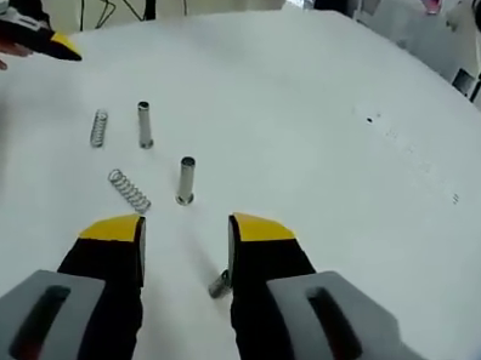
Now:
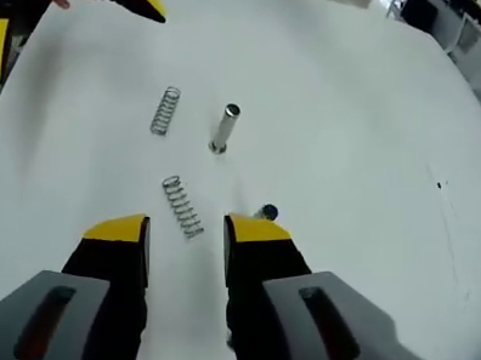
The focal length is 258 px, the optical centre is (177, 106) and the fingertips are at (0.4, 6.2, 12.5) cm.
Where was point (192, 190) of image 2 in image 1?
[134, 180]
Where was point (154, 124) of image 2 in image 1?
[92, 140]
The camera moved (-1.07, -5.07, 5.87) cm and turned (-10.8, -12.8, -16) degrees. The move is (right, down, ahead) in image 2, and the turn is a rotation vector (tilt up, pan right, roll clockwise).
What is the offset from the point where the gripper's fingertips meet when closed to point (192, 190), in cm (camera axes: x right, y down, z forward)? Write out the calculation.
In image 1: (134, 180)
Lens distortion: small
With the camera's turn undone = (134, 180) rotated by (10.8, 12.8, 16) degrees = (181, 123)
Shift in y = 123 - 190 = -67 px
Pixels from centre = 123 - 106 = 17 px
Depth = (focal length × move down - pixels from centre × move ahead) / shift = (258 × (-5.07) - 17 × 5.87) / (-67) = (-1308.06 - 99.79) / (-67) = -1407.85 / (-67) = 21.0 cm
Right of the camera ≈ 1.3 cm
Down from the camera ≈ 7.1 cm
From the fingertips = (right, down, depth) - fingertips = (1.3, 7.1, 21.0) - (0.4, 6.2, 12.5) = (0.9, 0.9, 8.5) cm
Between the fingers? no
